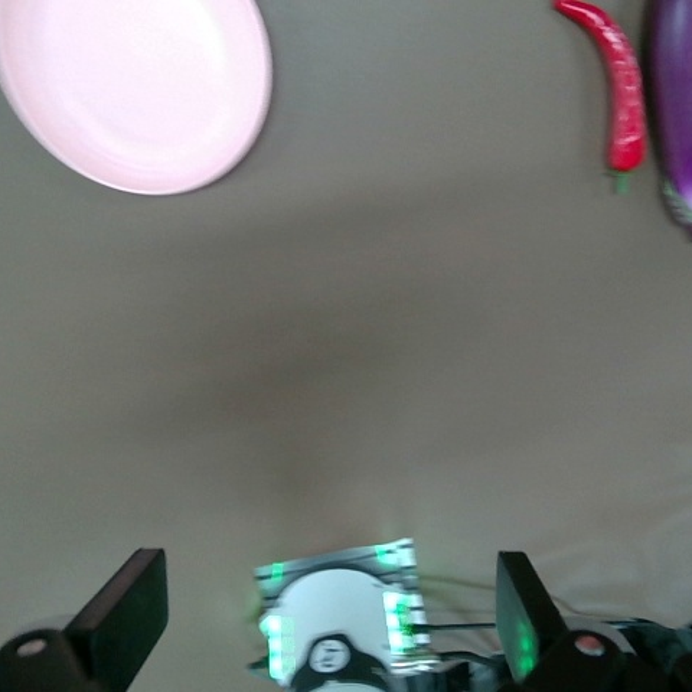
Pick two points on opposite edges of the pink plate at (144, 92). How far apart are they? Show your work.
Physical size ≈ 19.5 cm
Opposite edges: (7, 97), (268, 97)
Size in pixels = 268 - 7 = 261 px
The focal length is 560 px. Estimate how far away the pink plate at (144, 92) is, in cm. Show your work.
Distance from the camera = focal length · physical size / size in pixels = 560 · 19.5 / 261 = 41.8 cm
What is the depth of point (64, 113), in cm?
44.4
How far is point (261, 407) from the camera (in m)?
0.585
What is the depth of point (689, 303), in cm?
59.5
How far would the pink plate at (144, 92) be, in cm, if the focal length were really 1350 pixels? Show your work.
Distance from the camera = focal length · physical size / size in pixels = 1350 · 19.5 / 261 = 100.9 cm
